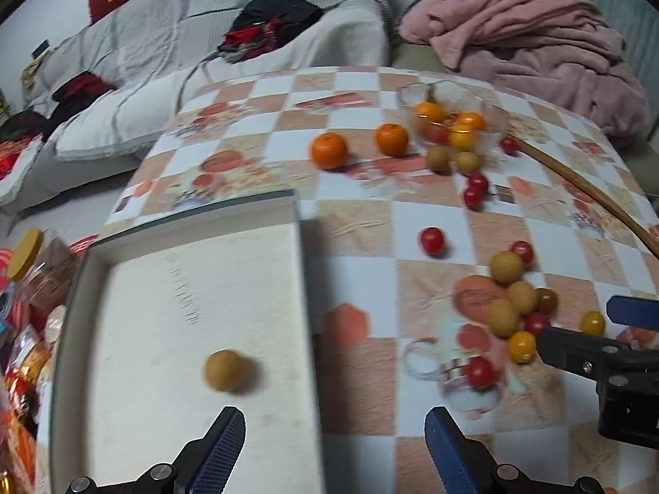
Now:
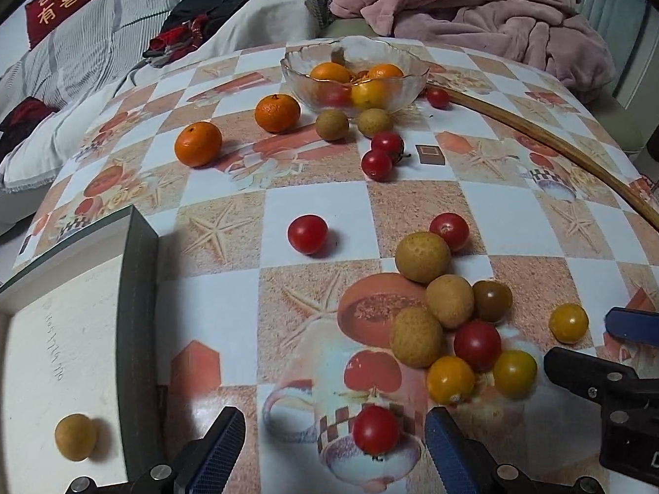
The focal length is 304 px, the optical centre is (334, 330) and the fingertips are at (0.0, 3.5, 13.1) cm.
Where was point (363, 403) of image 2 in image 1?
[468, 356]
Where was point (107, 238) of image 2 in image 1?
[259, 210]
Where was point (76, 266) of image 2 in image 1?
[210, 229]
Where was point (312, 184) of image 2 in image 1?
[426, 203]
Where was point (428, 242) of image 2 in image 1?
[511, 258]
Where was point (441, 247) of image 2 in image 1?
[519, 263]
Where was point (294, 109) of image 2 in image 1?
[406, 139]
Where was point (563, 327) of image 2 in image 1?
[588, 326]
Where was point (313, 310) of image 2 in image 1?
[435, 293]
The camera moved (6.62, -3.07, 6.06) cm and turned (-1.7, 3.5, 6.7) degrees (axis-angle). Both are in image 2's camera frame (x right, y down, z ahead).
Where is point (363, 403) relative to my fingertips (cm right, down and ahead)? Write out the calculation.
Same point in image 1: (468, 356)
Lens distortion: too large to triangulate
Depth by eye ≈ 13.4 cm
Right of the camera = (x − centre x) × depth ÷ focal length = (363 − 334) × 13.4 ÷ 304 = 1.3 cm
Down from the camera = (y − centre y) × depth ÷ focal length = (403 − 330) × 13.4 ÷ 304 = 3.2 cm
From the fingertips = (right, down, depth) − fingertips = (1.3, 3.2, 13.4) − (0.0, 3.5, 13.1) = (1.3, -0.3, 0.3) cm
Would closing now pinch that exact spot? yes
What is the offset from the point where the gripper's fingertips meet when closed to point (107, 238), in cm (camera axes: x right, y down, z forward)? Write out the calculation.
Same point in image 1: (259, 210)
Lens distortion: too large to triangulate
Depth by eye ≈ 15.5 cm
Right of the camera ≈ -15.2 cm
Down from the camera ≈ -6.2 cm
From the fingertips = (right, down, depth) − fingertips = (-15.2, -6.2, 15.5) − (0.0, 3.5, 13.1) = (-15.2, -9.7, 2.4) cm
Would closing now pinch that exact spot? no
